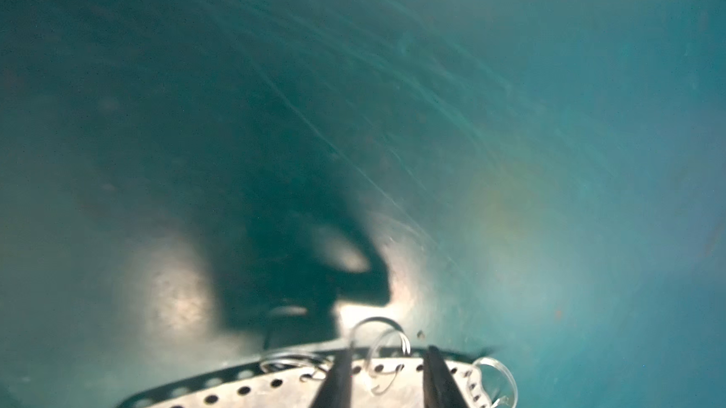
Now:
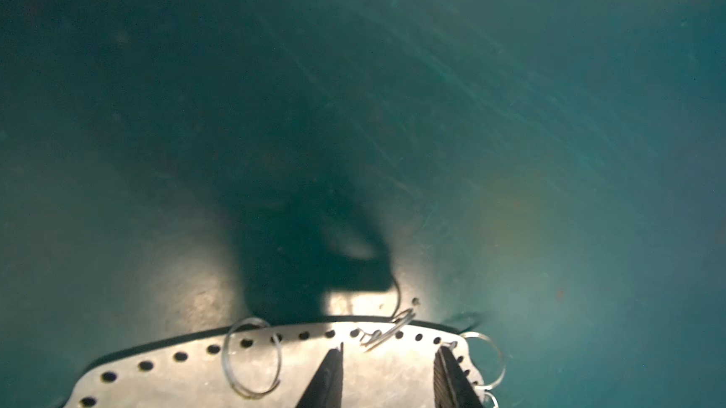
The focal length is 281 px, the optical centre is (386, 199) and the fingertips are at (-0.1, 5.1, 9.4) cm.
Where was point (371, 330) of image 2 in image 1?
[382, 366]
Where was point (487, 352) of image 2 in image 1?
[501, 380]
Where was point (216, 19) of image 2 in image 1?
[214, 76]
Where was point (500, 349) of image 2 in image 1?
[513, 375]
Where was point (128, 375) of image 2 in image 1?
out of view
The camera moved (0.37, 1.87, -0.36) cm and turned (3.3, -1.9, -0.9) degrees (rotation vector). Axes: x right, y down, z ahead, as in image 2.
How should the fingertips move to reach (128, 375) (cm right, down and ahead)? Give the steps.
Match in image 1: out of view, so can't triangulate
Depth: about 9.0 cm
Right of the camera: about -8.3 cm
Down from the camera: about 5.2 cm
Offset = (right, down, depth) - fingertips = (-8.3, 5.2, 9.0) - (-0.1, 5.1, 9.4) = (-8.2, 0.1, -0.4) cm
Between the fingers? no
